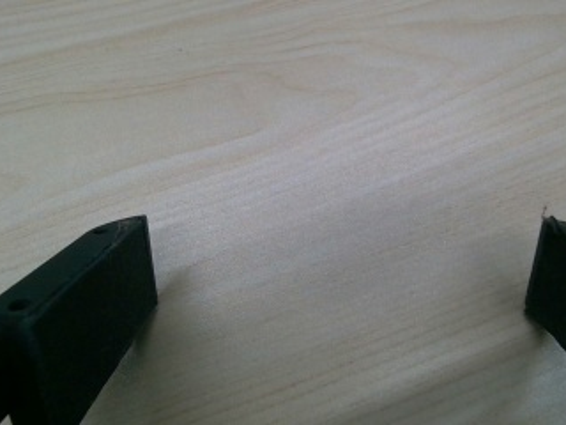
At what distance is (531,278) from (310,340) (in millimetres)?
53

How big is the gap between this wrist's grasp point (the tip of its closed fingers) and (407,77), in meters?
0.06

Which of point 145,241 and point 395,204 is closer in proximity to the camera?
point 145,241

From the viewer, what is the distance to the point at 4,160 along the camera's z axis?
0.407 feet

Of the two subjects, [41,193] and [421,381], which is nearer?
[421,381]

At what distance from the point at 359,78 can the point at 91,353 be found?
111 mm

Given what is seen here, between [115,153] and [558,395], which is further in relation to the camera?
[115,153]

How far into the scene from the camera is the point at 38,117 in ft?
0.43

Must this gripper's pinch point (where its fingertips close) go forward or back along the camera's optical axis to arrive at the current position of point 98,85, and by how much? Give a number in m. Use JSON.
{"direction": "forward", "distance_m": 0.023}

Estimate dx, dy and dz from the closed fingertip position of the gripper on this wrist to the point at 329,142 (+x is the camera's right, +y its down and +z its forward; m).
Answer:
(-0.002, -0.029, 0.006)

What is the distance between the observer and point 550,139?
114 mm

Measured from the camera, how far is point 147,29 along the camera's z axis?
0.483 ft

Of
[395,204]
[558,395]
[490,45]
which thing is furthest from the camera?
[490,45]

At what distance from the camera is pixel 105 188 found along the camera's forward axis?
0.384ft

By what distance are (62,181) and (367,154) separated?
9.2 cm

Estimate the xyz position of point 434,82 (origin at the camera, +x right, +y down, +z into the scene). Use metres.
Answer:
(0.051, -0.044, 0.127)

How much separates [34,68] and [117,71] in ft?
0.10

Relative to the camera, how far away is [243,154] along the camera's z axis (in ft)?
0.39

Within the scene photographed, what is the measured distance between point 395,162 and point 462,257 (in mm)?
34

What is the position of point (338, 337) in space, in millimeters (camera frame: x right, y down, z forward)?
(14, 30, 93)

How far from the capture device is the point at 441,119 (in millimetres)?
120

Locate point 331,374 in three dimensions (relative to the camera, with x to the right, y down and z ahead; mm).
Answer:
(12, 38, 89)

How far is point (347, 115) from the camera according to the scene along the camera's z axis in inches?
4.83

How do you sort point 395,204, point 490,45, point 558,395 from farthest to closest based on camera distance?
point 490,45 → point 395,204 → point 558,395

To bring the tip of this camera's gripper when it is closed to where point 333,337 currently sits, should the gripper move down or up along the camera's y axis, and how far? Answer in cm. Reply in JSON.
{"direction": "down", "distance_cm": 2.3}

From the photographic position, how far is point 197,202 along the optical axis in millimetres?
113

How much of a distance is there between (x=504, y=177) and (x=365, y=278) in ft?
0.17
